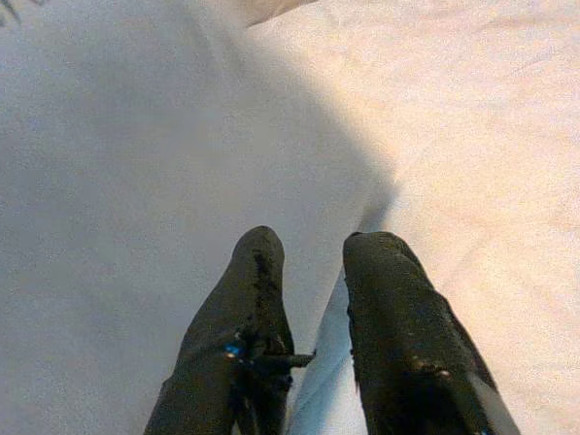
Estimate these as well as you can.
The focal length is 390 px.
How far from the point at (574,64) is the point at (528,349) in cm? A rough figure will do. Reply in plain English.
30 cm
In this picture, how far from the camera is the point at (279,424) in cm? A rough figure will do. Reply in plain English.
8 cm.
Which has the larger distance to the camera, the point at (574,64) or the point at (552,396)? Reply in plain English.
The point at (574,64) is more distant.
What's the z-distance of the point at (420,201) from the camera in cm? A rough figure will do. Reply in plain English.
It's about 32 cm away.
Find the depth of the point at (528,349). Use cm. A rough figure will do. Reply in plain English.
22 cm from the camera.
What depth would a depth sensor at the camera report for the point at (476,67) in cm? A rough figure will do. Reply in plain English.
I'd estimate 43 cm.
The point at (530,82) is how far from the camera in cm? A rough figure will do. Reply in plain English.
The camera is 38 cm from the point at (530,82).
How far is the point at (279,424) from the point at (476,67) in cm? A rough figure will do. Reply in plain English.
Around 46 cm, point to point.
